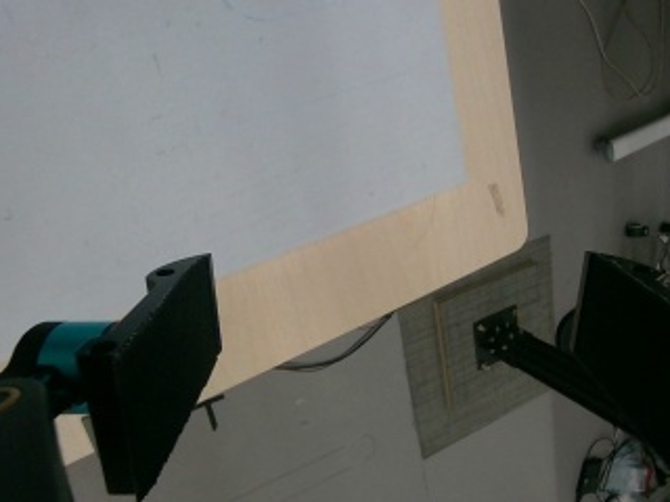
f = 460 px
point (32,358) range from camera: 0.07 m
farther from camera (point (394,316) vs point (283,201)): Point (394,316)
closest to lens, point (323,70) or point (482,283): Point (323,70)
point (505,352) distance from viewpoint: 1.37 m
